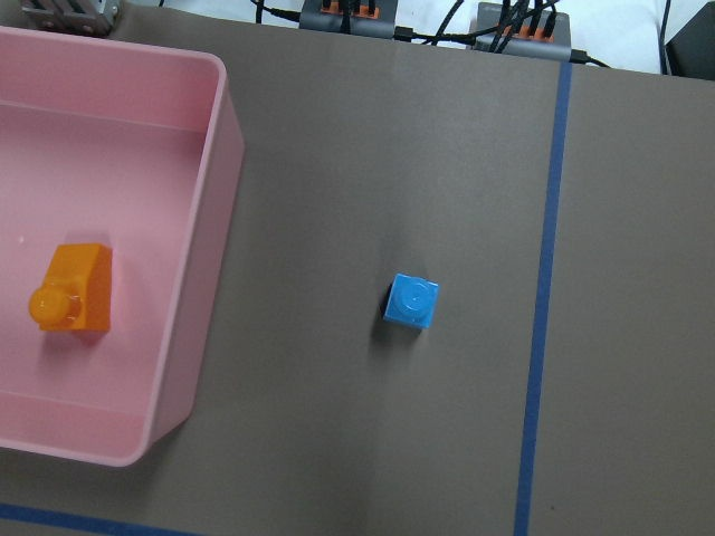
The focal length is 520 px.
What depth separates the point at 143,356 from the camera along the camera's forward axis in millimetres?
382

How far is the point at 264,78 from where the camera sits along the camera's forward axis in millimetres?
423

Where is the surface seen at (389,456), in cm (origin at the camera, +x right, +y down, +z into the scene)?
(2.2, 13.7, 37.1)

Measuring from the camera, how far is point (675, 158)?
413 millimetres

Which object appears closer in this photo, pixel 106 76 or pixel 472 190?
pixel 106 76

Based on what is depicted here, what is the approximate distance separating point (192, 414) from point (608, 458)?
30.2cm

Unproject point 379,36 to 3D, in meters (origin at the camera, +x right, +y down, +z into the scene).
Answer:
(0.020, -0.229, 0.513)

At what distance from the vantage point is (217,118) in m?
0.309

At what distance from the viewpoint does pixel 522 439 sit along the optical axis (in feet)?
1.227

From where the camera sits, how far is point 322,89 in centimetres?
42.2

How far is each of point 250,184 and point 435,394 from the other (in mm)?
214

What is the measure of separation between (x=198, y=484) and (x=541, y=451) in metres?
0.247

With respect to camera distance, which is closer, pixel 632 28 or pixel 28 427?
pixel 28 427

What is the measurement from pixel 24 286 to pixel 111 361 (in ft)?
0.296

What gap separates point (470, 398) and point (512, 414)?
0.105 feet

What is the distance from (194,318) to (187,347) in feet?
0.064

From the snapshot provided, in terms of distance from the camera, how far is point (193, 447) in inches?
14.61

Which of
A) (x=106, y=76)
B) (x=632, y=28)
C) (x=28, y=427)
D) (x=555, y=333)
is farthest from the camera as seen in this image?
(x=632, y=28)

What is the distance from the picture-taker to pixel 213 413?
37.6 cm

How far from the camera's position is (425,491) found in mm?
367

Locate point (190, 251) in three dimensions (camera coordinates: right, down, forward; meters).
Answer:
(-0.098, -0.008, 0.300)

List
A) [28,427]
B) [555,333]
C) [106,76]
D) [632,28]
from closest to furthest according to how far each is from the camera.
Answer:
1. [28,427]
2. [106,76]
3. [555,333]
4. [632,28]

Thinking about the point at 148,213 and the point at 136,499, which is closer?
the point at 136,499
